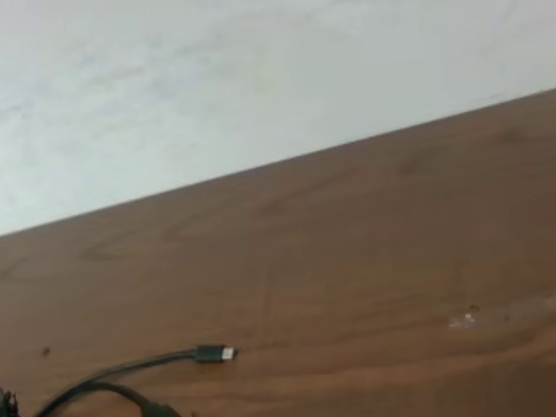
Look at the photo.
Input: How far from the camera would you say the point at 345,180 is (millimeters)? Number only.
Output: 544
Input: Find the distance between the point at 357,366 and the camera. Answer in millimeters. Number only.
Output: 335
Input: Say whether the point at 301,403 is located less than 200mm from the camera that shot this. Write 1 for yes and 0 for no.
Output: 0
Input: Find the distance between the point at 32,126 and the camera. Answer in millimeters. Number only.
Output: 655
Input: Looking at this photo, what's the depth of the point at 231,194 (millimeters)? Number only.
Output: 603
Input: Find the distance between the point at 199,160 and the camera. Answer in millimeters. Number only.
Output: 648
